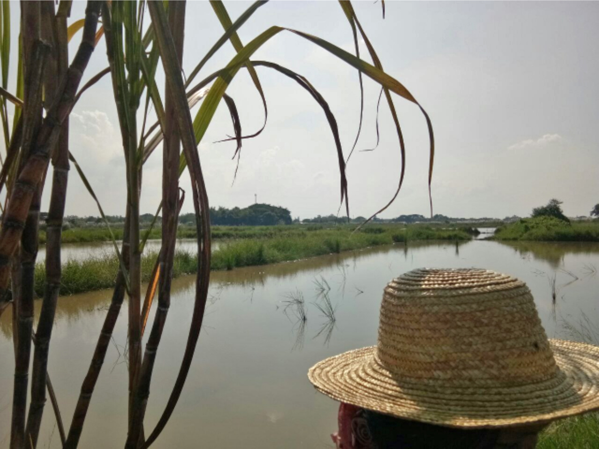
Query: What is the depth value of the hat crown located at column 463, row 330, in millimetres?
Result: 826
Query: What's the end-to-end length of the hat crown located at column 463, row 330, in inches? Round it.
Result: 7
